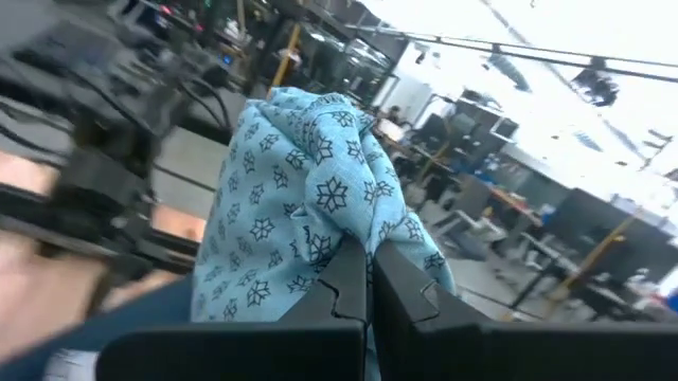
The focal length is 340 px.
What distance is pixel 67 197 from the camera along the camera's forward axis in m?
0.314

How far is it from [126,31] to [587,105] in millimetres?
4789

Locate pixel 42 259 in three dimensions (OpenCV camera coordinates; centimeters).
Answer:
(-39.0, 9.1, 44.9)

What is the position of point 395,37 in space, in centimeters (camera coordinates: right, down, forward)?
(88.3, -230.2, 507.2)

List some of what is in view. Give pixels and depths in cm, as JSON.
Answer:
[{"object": "light-blue garment", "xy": [350, 229], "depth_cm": 10.1}]

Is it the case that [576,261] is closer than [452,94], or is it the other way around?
[576,261]

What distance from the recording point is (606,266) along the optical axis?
8.057 feet

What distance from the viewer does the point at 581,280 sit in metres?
2.524

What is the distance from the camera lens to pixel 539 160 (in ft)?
14.554

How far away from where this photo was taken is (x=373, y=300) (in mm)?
89

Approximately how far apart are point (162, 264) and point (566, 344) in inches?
23.63

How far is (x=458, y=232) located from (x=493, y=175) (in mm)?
1495

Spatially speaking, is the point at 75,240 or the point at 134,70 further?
the point at 134,70

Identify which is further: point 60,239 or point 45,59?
point 45,59

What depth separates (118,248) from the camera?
347 millimetres

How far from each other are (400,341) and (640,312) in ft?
10.862

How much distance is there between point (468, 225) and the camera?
345.2cm

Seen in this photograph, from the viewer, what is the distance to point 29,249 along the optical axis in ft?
1.479
